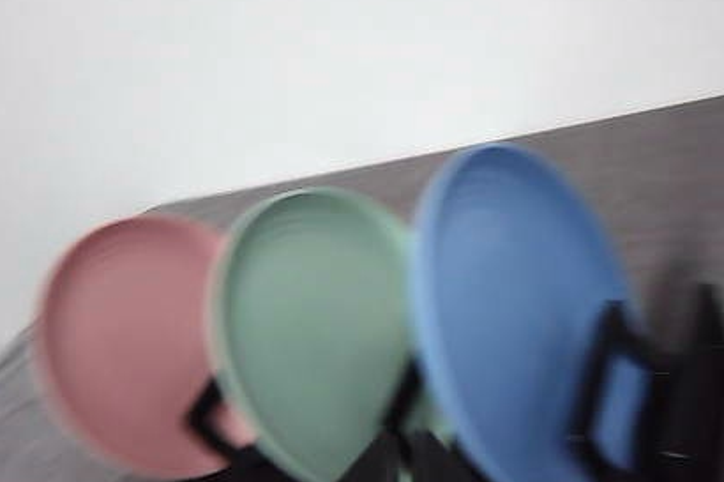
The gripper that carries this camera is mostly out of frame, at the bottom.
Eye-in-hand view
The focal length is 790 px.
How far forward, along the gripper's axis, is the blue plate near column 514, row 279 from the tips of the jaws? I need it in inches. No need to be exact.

Around 12 inches forward.

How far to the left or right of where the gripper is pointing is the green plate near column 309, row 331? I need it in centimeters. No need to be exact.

6 centimeters to the left.

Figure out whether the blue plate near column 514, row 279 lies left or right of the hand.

I'd say right.

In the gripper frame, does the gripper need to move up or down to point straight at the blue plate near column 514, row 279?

Shift down.

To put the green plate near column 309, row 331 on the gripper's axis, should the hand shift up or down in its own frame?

Move the gripper down.

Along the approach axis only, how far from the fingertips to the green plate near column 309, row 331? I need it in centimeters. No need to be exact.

Close to 35 centimeters.

